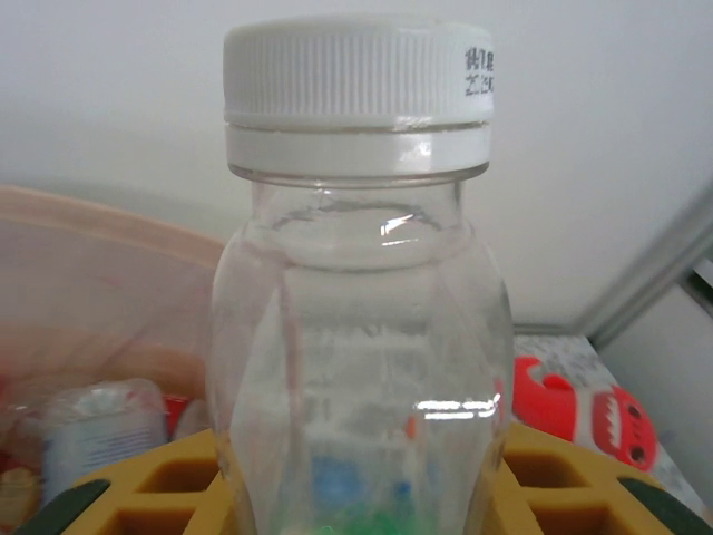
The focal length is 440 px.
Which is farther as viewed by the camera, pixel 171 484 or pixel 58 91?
pixel 58 91

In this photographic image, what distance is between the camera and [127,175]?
17.92 inches

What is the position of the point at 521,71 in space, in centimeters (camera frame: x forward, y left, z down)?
(47.2, -18.4, -21.2)

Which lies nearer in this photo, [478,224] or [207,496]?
[207,496]

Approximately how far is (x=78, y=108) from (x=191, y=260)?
10.09 inches

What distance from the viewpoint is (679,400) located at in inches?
30.81

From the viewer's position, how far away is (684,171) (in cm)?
64.8

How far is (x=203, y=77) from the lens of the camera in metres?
0.406

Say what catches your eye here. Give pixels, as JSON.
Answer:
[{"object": "clear plastic bottle", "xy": [363, 334]}]

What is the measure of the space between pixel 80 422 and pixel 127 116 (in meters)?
0.303

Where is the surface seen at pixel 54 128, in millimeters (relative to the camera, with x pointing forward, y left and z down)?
(408, 279, -130)

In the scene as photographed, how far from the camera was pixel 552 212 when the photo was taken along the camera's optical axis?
0.643 meters

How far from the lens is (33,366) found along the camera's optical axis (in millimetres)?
299

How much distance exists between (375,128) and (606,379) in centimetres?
85.4

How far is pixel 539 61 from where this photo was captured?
46.8 centimetres

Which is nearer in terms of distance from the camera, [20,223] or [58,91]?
[20,223]

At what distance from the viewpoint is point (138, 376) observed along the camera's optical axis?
30.7 cm

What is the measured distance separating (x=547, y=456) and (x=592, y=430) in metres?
0.594
